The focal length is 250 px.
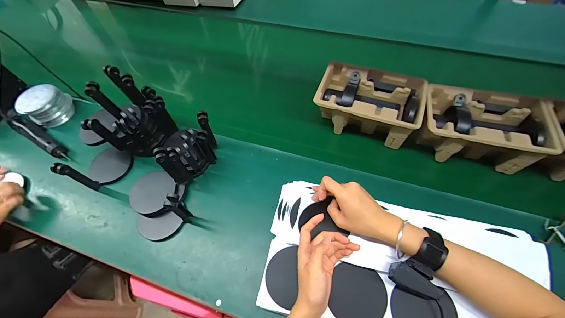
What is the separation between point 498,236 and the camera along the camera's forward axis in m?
0.415

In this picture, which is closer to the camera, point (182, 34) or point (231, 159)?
point (231, 159)

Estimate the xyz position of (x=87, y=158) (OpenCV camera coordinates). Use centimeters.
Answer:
(-50.1, -0.1, 64.7)

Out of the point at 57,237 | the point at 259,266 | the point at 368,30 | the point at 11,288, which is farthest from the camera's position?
the point at 368,30

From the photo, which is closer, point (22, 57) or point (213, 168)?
point (213, 168)

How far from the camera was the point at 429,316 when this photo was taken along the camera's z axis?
37.6cm

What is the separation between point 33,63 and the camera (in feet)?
4.793

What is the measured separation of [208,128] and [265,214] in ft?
0.740

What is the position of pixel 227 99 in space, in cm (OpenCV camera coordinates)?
(-31.9, -34.1, 145.0)

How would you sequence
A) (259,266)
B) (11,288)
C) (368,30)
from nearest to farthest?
1. (259,266)
2. (11,288)
3. (368,30)

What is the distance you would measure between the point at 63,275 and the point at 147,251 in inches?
15.05

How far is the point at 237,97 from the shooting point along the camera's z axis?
4.658ft

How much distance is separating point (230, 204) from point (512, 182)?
0.650 m

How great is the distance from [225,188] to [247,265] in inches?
6.86

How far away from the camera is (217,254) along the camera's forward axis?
19.62 inches

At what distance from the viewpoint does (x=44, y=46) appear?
1.417 m

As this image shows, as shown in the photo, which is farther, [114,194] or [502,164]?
[114,194]

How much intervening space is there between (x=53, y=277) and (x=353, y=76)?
938mm

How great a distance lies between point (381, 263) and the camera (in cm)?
40.6

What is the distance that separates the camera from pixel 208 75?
1349 mm

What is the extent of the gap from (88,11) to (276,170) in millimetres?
1236

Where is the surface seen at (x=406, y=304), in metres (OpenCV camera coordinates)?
(0.190, 0.223, 0.386)

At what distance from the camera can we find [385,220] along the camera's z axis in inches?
15.41
